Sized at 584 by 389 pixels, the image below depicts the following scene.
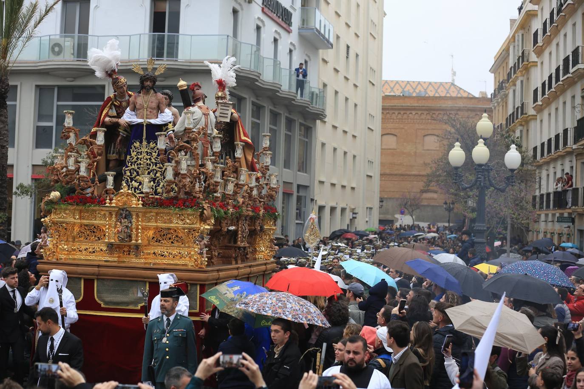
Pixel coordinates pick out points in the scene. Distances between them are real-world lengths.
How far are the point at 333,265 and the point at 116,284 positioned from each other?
25.7 ft

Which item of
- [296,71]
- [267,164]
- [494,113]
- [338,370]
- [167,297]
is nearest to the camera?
[338,370]

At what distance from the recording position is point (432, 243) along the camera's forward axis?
129 ft

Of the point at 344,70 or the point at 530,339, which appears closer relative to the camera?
the point at 530,339

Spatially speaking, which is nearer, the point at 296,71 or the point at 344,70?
the point at 296,71

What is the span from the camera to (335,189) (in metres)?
42.9

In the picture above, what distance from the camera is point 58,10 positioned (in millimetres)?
26906

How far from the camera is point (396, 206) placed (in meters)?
74.1

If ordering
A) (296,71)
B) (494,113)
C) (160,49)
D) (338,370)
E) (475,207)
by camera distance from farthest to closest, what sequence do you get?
(494,113)
(475,207)
(296,71)
(160,49)
(338,370)

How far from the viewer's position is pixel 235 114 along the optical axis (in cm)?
1277

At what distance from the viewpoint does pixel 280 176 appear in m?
32.9

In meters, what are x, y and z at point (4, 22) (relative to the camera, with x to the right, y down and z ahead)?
(-6.15, -3.69, 16.56)

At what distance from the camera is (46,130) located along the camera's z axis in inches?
1081

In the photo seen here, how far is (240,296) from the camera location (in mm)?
8836

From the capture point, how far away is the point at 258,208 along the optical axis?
13195 millimetres

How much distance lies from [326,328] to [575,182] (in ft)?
96.8

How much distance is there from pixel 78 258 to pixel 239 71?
666 inches

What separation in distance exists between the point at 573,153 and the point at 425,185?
2205cm

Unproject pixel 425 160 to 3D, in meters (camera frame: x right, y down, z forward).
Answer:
(12.74, -3.22, 73.75)

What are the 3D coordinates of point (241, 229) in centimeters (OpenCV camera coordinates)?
(-81, 55, 1227)

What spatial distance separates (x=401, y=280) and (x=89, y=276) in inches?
240

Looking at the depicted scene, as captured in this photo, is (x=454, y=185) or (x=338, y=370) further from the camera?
(x=454, y=185)

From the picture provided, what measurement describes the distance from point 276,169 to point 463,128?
18708 millimetres
